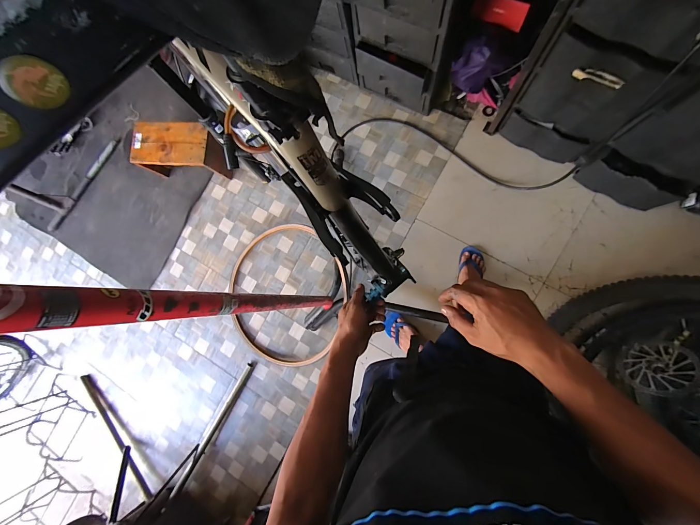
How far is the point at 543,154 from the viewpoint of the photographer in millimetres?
1227

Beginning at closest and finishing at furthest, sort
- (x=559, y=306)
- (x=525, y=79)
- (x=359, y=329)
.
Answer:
(x=359, y=329) → (x=525, y=79) → (x=559, y=306)

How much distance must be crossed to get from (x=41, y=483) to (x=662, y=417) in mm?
2797

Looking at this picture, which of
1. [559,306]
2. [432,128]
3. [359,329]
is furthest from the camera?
[432,128]

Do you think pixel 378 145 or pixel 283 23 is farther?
pixel 378 145

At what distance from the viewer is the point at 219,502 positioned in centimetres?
138.2

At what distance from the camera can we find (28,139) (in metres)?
0.137

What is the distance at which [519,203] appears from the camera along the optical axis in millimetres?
1256

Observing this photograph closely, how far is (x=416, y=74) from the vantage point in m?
1.123

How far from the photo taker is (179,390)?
1447 millimetres

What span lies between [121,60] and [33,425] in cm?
210.9

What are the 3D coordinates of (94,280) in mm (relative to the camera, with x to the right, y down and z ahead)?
(-1361, 98, 1581)

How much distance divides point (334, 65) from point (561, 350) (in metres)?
1.498

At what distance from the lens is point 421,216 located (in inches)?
53.96

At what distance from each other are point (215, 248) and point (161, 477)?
114.3 cm

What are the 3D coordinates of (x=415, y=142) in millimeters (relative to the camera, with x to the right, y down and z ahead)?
(304, -556, 1376)

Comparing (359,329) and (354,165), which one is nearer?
(359,329)

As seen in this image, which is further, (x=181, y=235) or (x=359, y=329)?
(x=181, y=235)

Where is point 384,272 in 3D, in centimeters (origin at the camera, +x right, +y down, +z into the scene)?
(6.2, 1.8, 53.7)

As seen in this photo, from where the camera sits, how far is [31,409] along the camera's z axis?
1.458 meters

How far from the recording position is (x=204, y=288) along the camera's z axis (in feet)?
4.935

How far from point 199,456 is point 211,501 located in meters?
0.222

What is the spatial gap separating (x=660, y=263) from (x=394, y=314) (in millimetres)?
1075
